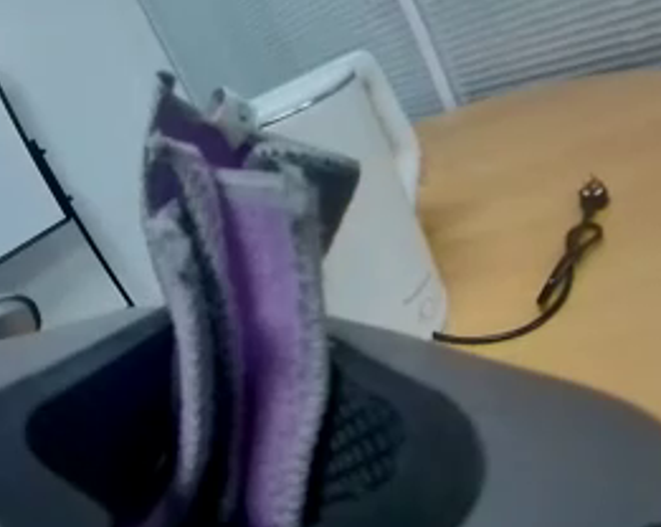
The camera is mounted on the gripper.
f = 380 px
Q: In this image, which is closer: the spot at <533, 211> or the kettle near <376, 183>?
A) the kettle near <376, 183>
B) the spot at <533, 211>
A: A) the kettle near <376, 183>
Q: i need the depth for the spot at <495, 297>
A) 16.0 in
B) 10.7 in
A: A) 16.0 in
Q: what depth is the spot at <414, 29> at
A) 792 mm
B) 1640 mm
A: A) 792 mm
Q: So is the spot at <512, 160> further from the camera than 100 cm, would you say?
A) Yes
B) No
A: B) No
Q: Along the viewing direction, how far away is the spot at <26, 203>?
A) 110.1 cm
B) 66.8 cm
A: A) 110.1 cm
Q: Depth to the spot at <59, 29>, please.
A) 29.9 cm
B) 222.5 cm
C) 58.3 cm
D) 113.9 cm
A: D) 113.9 cm
